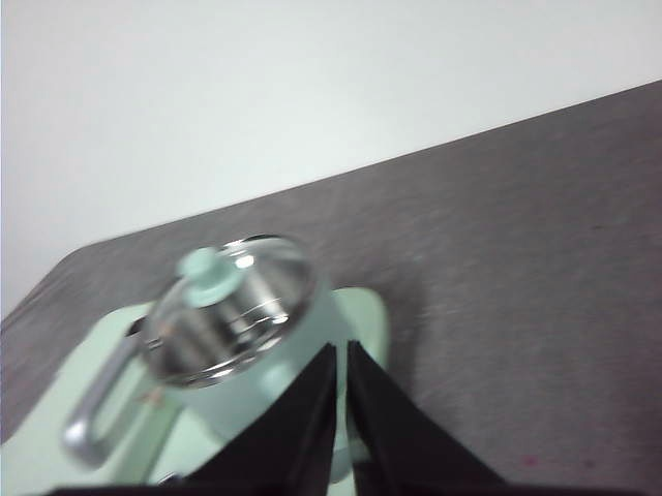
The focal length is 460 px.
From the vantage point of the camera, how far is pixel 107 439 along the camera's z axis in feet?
1.205

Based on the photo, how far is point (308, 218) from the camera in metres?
0.732

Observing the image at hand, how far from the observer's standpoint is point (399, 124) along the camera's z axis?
0.747m

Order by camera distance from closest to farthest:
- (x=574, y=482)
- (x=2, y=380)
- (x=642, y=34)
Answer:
1. (x=574, y=482)
2. (x=642, y=34)
3. (x=2, y=380)

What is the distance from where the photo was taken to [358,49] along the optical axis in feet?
2.268

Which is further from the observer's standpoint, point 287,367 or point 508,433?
point 508,433

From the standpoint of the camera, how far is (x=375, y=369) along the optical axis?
0.105 m

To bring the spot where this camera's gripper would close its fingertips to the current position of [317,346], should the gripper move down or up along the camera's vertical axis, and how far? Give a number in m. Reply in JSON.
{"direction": "down", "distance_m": 0.044}

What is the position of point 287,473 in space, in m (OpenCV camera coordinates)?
(-0.008, 0.033, 0.068)

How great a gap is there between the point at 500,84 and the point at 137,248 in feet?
2.326

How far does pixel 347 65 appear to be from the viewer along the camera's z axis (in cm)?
70.9

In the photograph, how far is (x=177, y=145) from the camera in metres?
0.852

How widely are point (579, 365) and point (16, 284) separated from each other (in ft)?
4.227

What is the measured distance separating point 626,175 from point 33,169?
102.9 centimetres

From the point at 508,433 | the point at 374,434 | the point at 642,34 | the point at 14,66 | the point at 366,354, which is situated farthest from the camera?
the point at 14,66

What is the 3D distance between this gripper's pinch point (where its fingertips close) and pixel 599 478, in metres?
0.271

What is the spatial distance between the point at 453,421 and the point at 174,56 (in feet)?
2.251

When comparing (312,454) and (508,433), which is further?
(508,433)

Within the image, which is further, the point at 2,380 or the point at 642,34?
the point at 2,380

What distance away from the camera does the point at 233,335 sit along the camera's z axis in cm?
38.5

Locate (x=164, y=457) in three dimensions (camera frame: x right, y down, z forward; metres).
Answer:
(-0.144, 0.175, 0.389)

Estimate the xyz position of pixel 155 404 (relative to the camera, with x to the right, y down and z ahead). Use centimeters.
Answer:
(-15.9, 13.7, 40.6)

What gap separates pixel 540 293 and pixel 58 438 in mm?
449

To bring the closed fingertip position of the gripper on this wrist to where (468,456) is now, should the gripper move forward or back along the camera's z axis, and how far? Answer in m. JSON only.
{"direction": "back", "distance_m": 0.051}

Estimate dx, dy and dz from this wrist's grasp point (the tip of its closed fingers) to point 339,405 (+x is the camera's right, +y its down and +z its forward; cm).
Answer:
(-0.1, 7.7, 18.9)

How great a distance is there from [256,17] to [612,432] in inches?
26.56

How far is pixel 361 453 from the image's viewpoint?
0.316ft
